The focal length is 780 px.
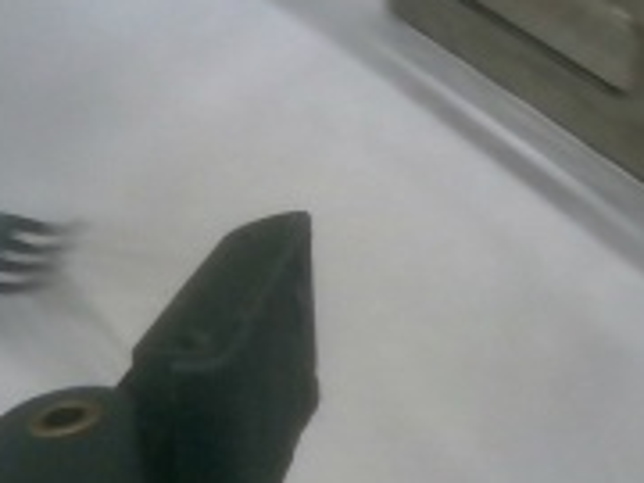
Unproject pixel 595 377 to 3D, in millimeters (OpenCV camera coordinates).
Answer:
(71, 35, 195)

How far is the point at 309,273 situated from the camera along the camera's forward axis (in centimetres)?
9.7

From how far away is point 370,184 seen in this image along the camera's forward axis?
0.24 meters

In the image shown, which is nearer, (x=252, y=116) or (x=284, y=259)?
(x=284, y=259)

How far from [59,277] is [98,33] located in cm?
10.9

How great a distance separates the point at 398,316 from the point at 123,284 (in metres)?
0.09

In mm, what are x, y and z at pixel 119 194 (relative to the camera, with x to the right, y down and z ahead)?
(-64, -15, 266)

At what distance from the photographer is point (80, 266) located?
0.830 ft

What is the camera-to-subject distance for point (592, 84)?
208 millimetres

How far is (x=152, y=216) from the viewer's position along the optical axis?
258 mm

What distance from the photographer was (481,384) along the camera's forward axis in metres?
0.20

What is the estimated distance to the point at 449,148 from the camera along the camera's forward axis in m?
0.24

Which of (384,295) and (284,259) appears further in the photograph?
(384,295)

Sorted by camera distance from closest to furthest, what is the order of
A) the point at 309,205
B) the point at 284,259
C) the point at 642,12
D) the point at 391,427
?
the point at 284,259, the point at 642,12, the point at 391,427, the point at 309,205

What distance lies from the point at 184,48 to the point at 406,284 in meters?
0.14

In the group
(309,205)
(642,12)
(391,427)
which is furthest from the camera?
(309,205)

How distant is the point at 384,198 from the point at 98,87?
4.79 inches

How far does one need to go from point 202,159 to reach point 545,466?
148 mm

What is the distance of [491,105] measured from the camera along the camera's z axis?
0.25 m

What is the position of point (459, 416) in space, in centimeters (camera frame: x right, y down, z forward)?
(3.6, 4.5, 19.8)

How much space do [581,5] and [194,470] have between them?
0.24 m

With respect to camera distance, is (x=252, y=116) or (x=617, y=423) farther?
(x=252, y=116)

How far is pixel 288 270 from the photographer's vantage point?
89 mm
